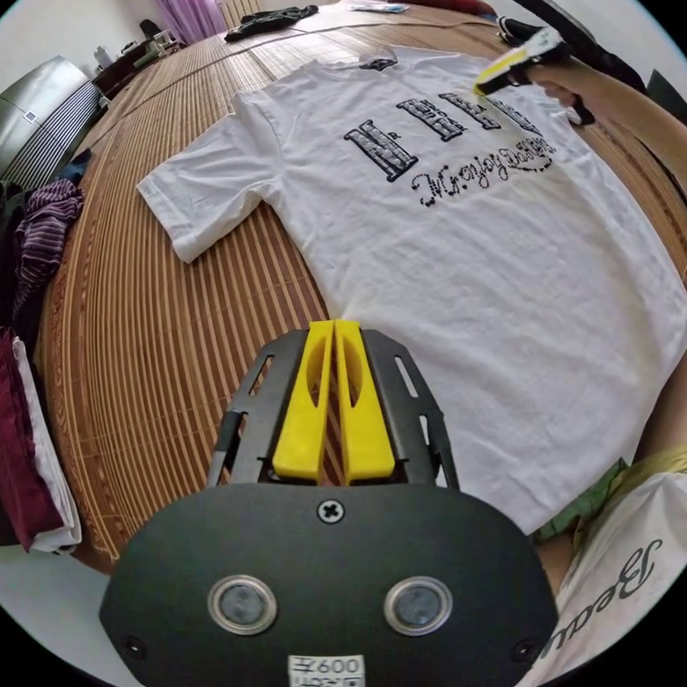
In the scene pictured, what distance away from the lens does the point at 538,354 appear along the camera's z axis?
234 millimetres

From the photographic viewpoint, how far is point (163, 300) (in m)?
0.287

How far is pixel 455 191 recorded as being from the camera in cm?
28.1

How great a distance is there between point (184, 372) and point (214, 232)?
7.41 inches

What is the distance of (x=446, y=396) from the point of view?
235 millimetres

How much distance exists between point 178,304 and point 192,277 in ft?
0.137

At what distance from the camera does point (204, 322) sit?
277mm

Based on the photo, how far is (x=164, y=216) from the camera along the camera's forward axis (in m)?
0.308

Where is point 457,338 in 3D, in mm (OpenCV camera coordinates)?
(120, -4, 247)

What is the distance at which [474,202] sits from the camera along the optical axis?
27.5cm

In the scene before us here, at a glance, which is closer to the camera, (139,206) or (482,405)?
(482,405)

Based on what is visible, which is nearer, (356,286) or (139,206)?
(356,286)

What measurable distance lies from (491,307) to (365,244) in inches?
6.31

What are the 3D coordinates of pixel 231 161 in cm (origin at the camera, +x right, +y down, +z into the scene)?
(-18.5, -30.3, 32.2)

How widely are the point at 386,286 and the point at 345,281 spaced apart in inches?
1.76

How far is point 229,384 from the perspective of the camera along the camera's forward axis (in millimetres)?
260

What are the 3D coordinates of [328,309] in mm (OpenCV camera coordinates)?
(-16, -37, 265)

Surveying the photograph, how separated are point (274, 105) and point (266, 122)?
0.070 metres

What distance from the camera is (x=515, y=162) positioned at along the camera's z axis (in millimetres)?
284

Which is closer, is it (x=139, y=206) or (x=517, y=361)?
(x=517, y=361)

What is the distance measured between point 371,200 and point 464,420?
279 mm
